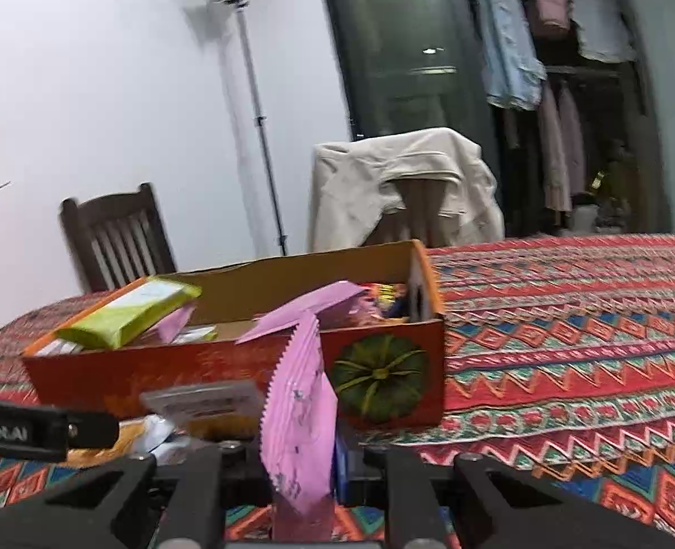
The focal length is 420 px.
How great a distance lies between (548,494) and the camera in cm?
6.5

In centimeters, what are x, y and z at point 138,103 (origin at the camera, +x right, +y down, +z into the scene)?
(-64.1, -59.0, 119.4)

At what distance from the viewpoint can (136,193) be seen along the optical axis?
114.1 centimetres

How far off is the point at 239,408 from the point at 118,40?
1405 mm

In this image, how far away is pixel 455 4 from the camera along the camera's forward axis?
1.672 m

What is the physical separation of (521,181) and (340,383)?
3244 mm

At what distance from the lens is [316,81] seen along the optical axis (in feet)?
5.874

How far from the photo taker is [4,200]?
674 mm

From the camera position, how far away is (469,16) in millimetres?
1705

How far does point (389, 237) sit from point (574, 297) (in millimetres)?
846

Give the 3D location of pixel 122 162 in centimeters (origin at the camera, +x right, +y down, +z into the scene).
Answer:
(-62.8, -35.2, 109.9)

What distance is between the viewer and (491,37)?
2.153m

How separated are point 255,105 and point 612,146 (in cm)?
307.2

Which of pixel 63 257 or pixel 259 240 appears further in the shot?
pixel 259 240

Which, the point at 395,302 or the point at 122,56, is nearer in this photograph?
the point at 395,302

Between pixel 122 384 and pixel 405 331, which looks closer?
pixel 405 331

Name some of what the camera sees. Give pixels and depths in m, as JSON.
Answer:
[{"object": "pink snack packet", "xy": [301, 429], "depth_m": 0.097}]

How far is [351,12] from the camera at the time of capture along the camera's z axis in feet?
5.793
